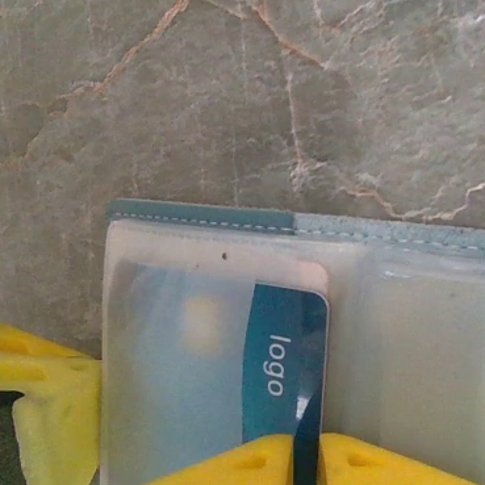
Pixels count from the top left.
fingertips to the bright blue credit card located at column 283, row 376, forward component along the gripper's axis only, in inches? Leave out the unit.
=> 0.4
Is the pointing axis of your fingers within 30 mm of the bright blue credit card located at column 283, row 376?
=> Yes
